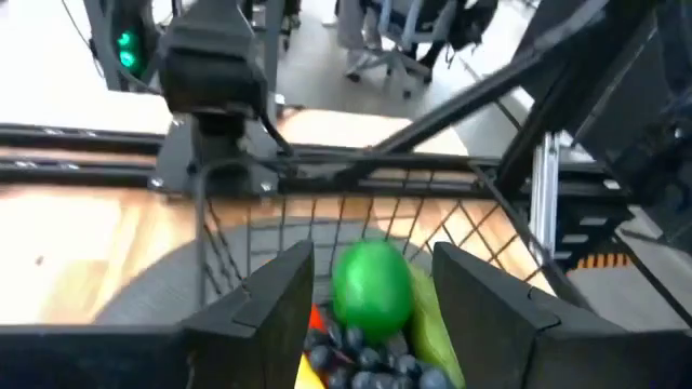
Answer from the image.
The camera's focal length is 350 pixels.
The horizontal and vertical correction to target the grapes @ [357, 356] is 0.4cm to the left and 13.3cm down.
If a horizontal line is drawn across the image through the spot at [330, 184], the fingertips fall below it.
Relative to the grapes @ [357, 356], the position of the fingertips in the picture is higher.
